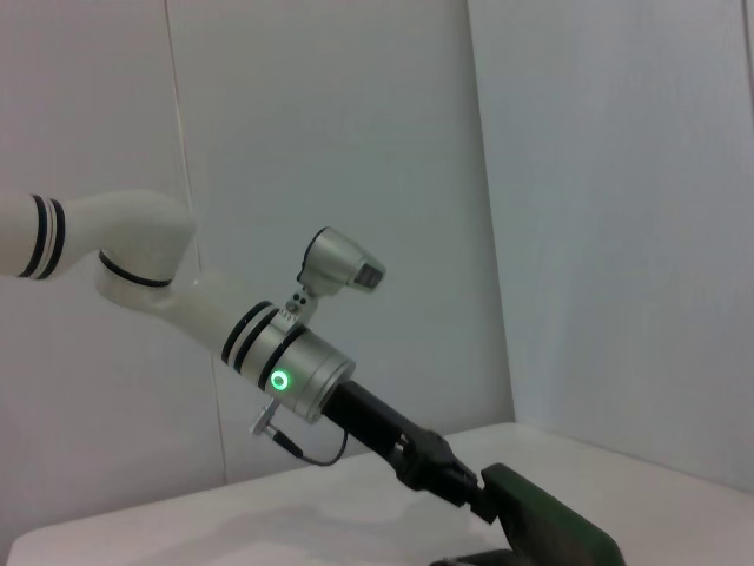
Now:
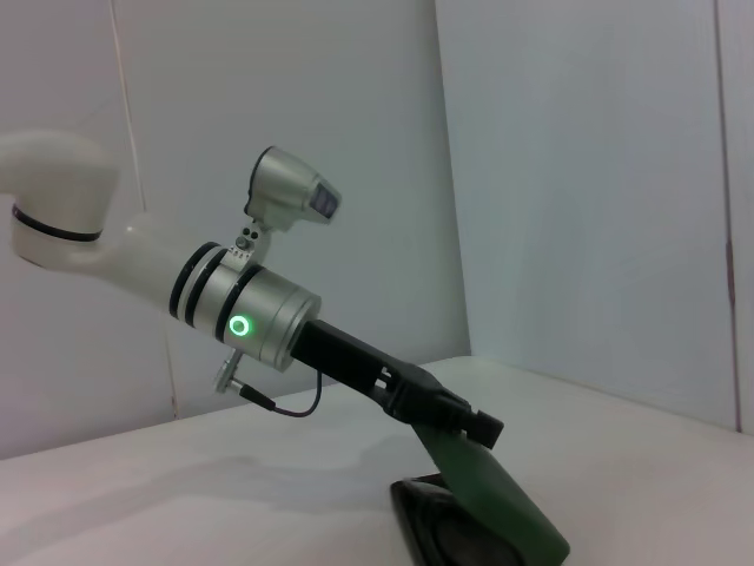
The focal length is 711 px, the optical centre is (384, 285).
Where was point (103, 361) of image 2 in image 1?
[157, 424]
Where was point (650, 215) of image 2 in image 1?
[692, 287]
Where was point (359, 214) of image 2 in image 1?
[403, 281]
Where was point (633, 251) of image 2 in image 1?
[676, 322]
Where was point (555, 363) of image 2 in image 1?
[599, 432]
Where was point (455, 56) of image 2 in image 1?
[495, 131]
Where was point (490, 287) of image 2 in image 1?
[532, 353]
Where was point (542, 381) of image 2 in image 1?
[586, 449]
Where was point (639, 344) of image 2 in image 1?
[684, 415]
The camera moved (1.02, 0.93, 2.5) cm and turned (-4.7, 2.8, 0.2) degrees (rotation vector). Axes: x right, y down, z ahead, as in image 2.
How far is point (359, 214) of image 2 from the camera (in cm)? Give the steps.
Match in image 1: (403, 281)
Lens distortion: small
With the camera's turn undone = (403, 281) rotated by (4.7, -2.8, -0.2) degrees = (368, 223)
Parallax in x = 368 - 359 = 9 px, too small to triangulate
Estimated depth: about 90.0 cm
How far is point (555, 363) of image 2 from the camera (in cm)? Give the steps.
Match in image 1: (599, 432)
Lens distortion: small
With the camera's turn undone = (599, 432) rotated by (4.7, -2.8, -0.2) degrees = (559, 370)
Parallax in y = 370 - 363 = 7 px, too small to triangulate
Estimated depth: about 81.3 cm
